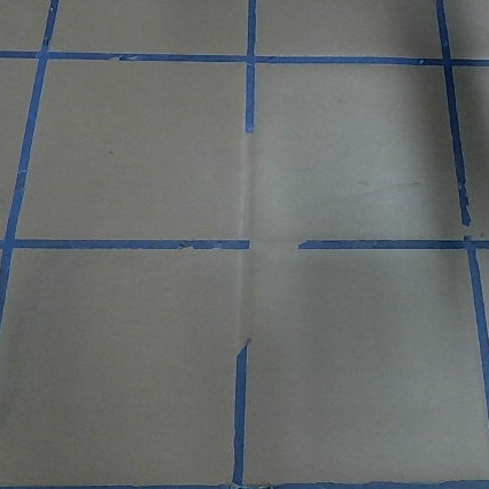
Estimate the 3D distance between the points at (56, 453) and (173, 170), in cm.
30.8
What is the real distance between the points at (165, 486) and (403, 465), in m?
0.220
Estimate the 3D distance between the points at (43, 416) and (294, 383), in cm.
24.0
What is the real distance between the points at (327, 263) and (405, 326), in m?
0.103
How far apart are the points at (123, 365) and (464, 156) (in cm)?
43.2
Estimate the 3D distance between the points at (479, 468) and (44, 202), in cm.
51.9
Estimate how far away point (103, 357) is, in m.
0.789
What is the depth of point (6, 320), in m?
0.798
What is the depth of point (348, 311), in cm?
82.2
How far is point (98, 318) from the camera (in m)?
0.804
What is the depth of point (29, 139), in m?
0.902
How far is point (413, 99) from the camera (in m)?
0.951
